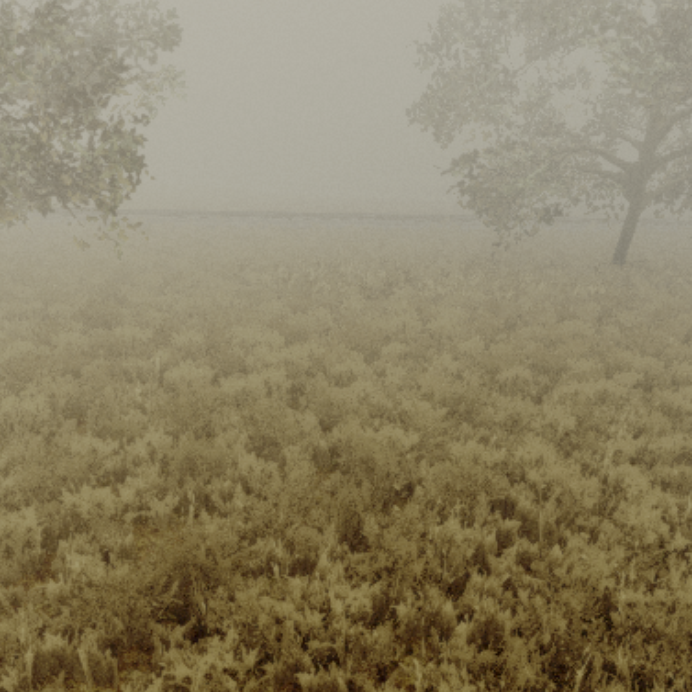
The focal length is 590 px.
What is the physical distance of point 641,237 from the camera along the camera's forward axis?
1265 inches

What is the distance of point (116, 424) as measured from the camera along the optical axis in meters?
6.73

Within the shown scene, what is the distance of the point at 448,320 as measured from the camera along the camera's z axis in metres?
11.8

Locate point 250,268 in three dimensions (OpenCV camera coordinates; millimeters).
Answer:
(-2854, -2211, 17350)

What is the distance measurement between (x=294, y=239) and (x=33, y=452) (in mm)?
20338

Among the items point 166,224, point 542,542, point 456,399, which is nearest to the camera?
point 542,542

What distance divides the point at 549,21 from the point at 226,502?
51.8ft

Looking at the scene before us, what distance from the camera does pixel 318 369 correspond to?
9.89 m

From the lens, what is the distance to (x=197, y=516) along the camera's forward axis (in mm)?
5802

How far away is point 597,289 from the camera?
16.5m

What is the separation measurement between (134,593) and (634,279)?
17900 mm

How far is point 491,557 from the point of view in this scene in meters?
5.09

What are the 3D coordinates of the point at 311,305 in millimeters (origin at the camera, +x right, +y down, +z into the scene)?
(-815, -857, 13185)

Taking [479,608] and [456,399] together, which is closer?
[479,608]

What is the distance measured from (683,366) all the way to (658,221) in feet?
111

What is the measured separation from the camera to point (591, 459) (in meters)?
7.05

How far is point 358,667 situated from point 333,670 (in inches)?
16.3

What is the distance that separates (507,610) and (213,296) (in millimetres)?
11412

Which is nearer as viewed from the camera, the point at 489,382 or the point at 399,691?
the point at 399,691

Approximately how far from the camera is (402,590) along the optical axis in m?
4.51

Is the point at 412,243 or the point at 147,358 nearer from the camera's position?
the point at 147,358

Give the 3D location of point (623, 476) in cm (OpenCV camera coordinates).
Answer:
(300, 145, 653)

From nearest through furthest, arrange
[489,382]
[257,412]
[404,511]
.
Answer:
[404,511] → [257,412] → [489,382]
